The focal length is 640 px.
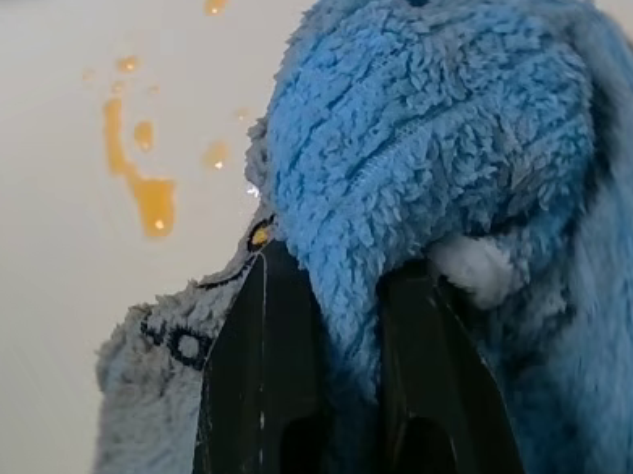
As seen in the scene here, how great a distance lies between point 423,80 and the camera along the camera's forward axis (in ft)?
0.33

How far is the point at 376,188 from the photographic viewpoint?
98 mm

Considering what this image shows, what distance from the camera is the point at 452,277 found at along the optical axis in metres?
0.11

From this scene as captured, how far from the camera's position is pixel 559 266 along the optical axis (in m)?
0.12

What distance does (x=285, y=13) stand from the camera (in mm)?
187

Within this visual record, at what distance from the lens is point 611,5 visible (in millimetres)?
136

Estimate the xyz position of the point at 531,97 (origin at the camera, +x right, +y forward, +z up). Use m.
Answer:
(0.036, 0.108, 0.024)

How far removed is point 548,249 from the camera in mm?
116

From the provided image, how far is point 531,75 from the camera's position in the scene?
0.11 m

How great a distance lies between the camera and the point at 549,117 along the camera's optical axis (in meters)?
0.11
